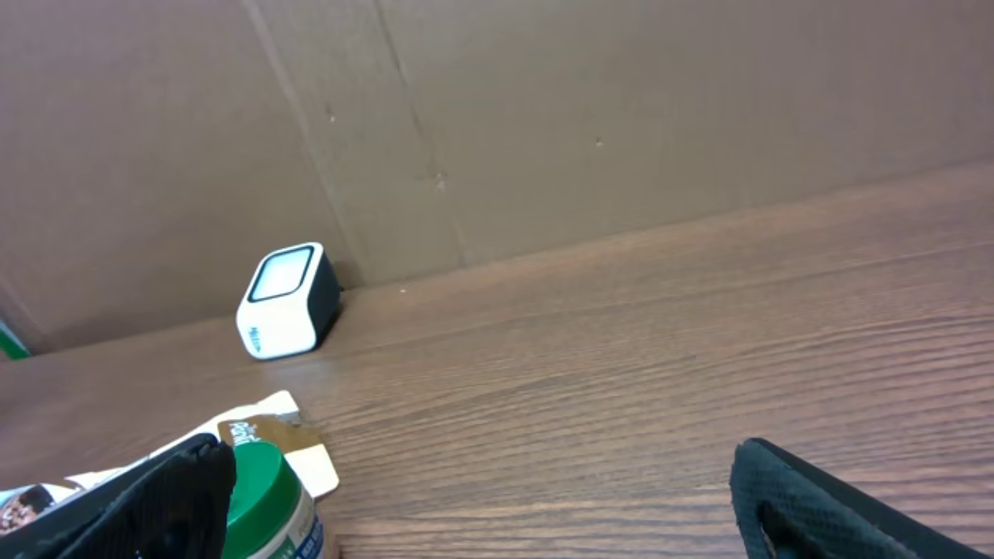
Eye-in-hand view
**Question:** how wide the scanner is (centimeters)?
**Answer:** 12.3 centimeters

**Question:** What distance separates the green-lidded jar from the camera (centimeters)?
**Answer:** 25.4 centimeters

**Question:** What's the distance from my viewpoint to the scanner (centimeters)?
**Answer:** 55.1 centimeters

